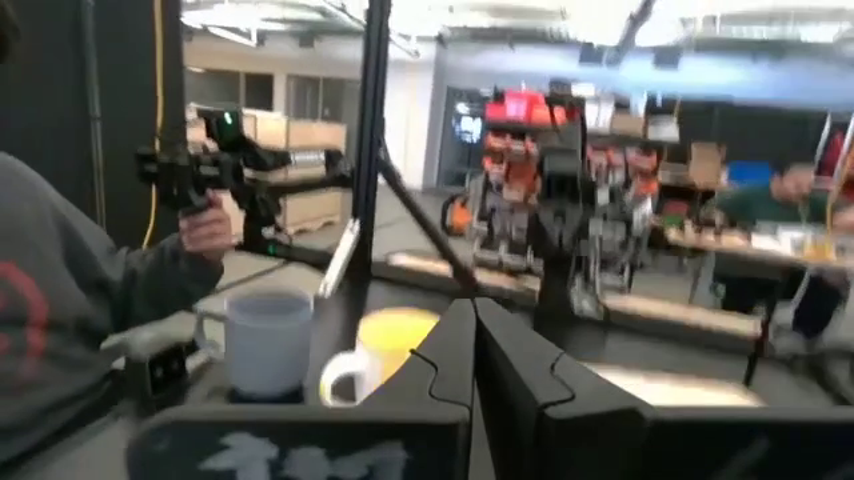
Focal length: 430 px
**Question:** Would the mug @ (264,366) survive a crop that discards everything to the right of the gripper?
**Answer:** yes

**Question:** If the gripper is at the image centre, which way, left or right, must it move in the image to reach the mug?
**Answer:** left

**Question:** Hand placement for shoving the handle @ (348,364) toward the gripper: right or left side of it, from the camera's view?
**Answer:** left

